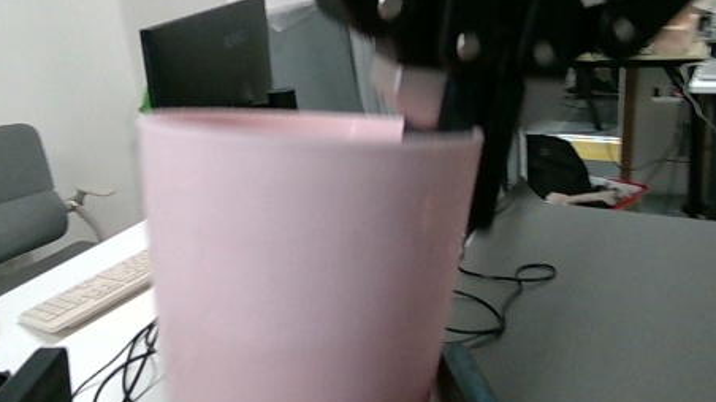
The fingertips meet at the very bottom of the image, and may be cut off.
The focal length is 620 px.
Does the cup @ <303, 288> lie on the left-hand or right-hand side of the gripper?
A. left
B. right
B.
